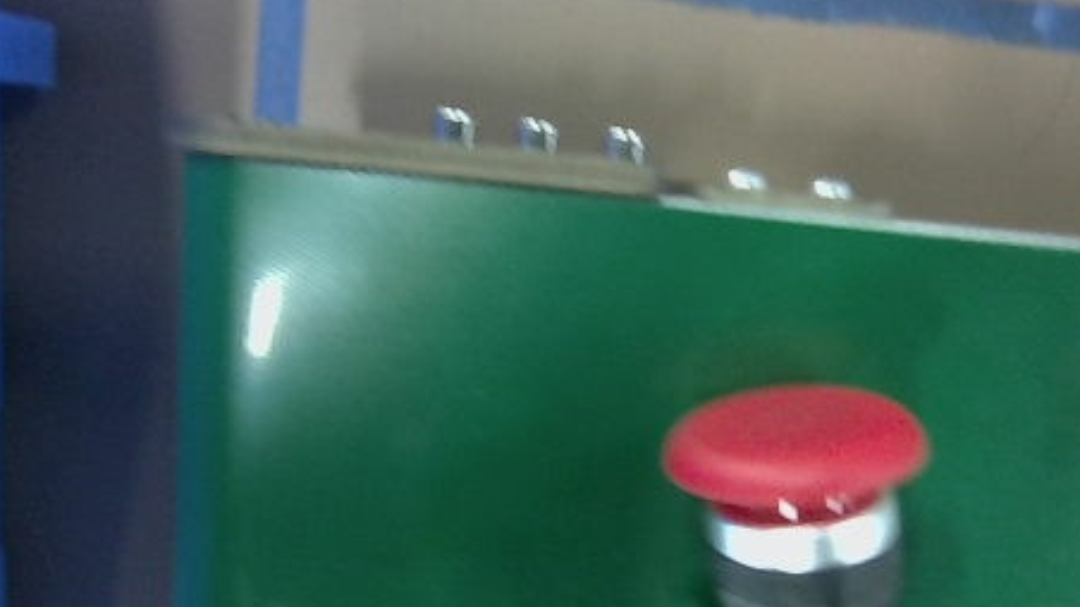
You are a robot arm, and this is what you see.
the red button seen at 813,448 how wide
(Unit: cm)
2.2 cm
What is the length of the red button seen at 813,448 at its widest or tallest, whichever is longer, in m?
0.044 m
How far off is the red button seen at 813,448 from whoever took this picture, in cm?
18.1 cm
